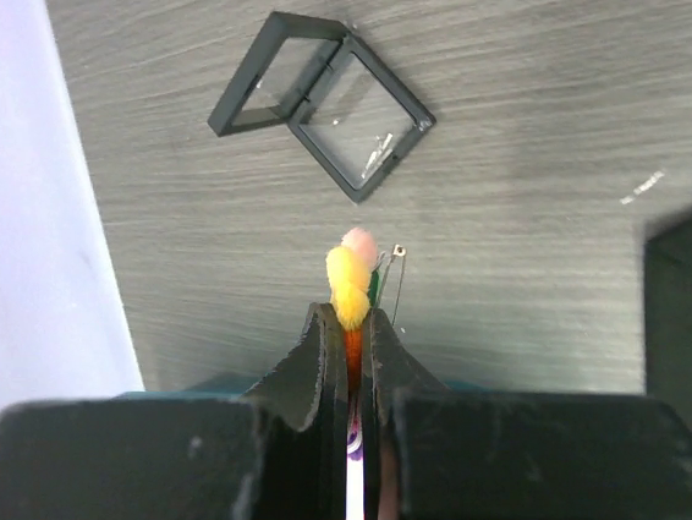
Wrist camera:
Operator: Pixel (637, 127) and pixel (520, 373): distance?
a: 0.091 m
b: 0.149 m
Robot: b: 0.149 m
Operator: How far is pixel (285, 293) from pixel (28, 198)?
a: 0.263 m
b: 0.124 m
Robot: a: 0.263 m
Operator: How much distance separates the camera from pixel (285, 293)?
a: 0.090 m
b: 0.357 m
c: 0.142 m
d: 0.226 m
Robot: b: 0.357 m
Operator: From where the camera stands, is pixel (659, 498) or pixel (637, 127) closer?
a: pixel (637, 127)
b: pixel (659, 498)
Robot: b: pixel (659, 498)
